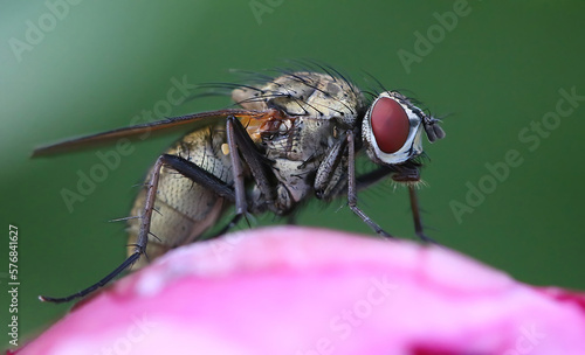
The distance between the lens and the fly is 3.0 centimetres.
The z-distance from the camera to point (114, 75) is 3.2 centimetres.
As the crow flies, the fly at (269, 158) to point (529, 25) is 0.9 centimetres.
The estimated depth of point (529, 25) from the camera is 3.5 centimetres.
